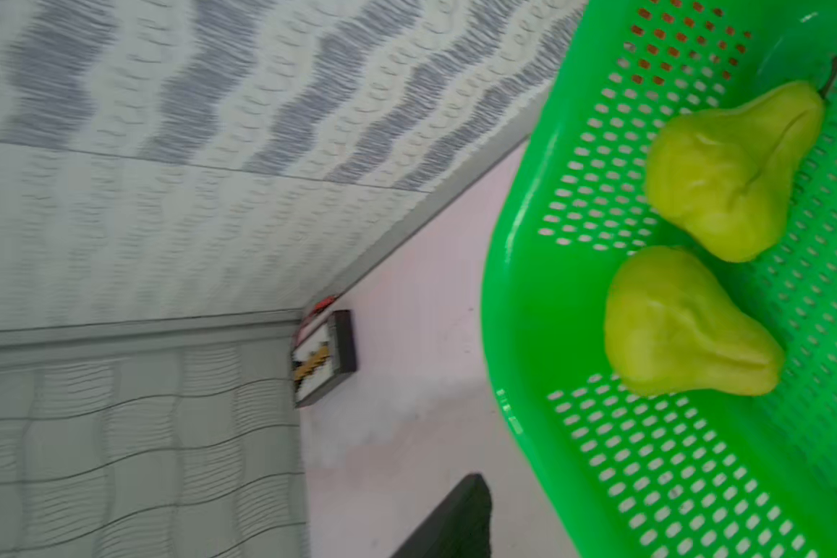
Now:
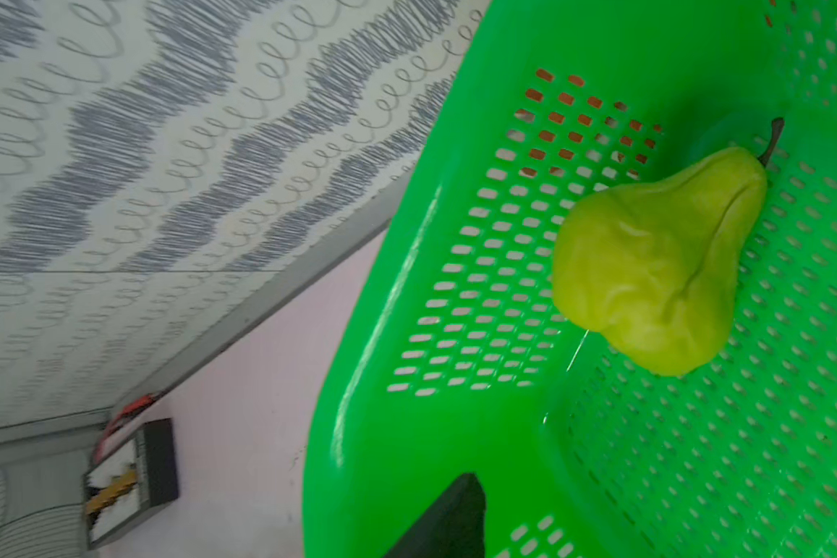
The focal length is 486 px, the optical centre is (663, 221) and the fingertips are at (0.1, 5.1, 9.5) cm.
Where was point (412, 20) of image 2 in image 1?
out of view
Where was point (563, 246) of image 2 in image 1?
[656, 150]
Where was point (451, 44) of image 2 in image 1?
out of view
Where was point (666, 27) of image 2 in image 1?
out of view
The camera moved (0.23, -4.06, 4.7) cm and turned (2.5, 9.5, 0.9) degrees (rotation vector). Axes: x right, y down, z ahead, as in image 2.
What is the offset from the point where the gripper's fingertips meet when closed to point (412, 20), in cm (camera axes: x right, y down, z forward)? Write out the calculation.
Match in image 1: out of view, so can't triangulate
Estimated depth ≈ 23.3 cm
Right of the camera ≈ -12.0 cm
Down from the camera ≈ -9.0 cm
From the fingertips = (right, down, depth) - fingertips = (-12.0, -9.0, 23.3) - (0.1, 5.1, 9.5) = (-12.1, -14.1, 13.8) cm
Between the fingers? no
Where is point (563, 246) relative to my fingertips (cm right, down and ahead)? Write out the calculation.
Match in image 1: (656, 150)
Lens distortion: small, but non-square pixels can throw off triangulation
Estimated depth ≈ 17.3 cm
Right of the camera = (x - centre x) · depth / focal length = (563 - 663) · 17.3 / 486 = -3.6 cm
Down from the camera = (y - centre y) · depth / focal length = (246 - 221) · 17.3 / 486 = 0.9 cm
From the fingertips = (right, down, depth) - fingertips = (-3.6, 0.9, 17.3) - (0.1, 5.1, 9.5) = (-3.7, -4.2, 7.8) cm
Between the fingers? no
